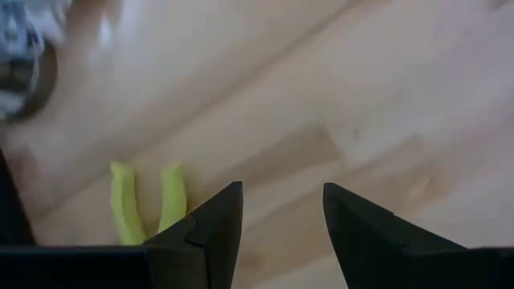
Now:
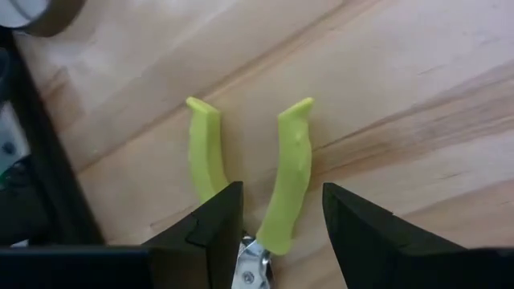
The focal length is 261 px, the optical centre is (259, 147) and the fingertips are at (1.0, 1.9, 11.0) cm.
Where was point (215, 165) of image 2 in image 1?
[130, 210]
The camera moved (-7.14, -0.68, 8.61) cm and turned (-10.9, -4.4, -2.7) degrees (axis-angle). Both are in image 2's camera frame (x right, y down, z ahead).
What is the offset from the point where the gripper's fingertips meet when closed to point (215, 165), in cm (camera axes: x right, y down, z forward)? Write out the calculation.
In image 1: (130, 210)
Lens distortion: small
Corrected for the turn = (130, 210) rotated by (10.9, 4.4, 2.7) degrees = (155, 153)
Disparity in x = 155 - 215 = -60 px
Pixels from centre = 155 - 259 = -104 px
Depth = (focal length * move right - pixels from centre * move ahead) / disparity = (261 * (-7.14) - (-104) * 8.61) / (-60) = (-1863.54 - (-895.44)) / (-60) = -968.1 / (-60) = 16.1 cm
Right of the camera = (x - centre x) * depth / focal length = (215 - 259) * 16.1 / 261 = -2.7 cm
Down from the camera = (y - centre y) * depth / focal length = (165 - 147) * 16.1 / 261 = 1.1 cm
From the fingertips = (right, down, depth) - fingertips = (-2.7, 1.1, 16.1) - (1.0, 1.9, 11.0) = (-3.7, -0.8, 5.1) cm
Would closing now pinch that exact spot? no
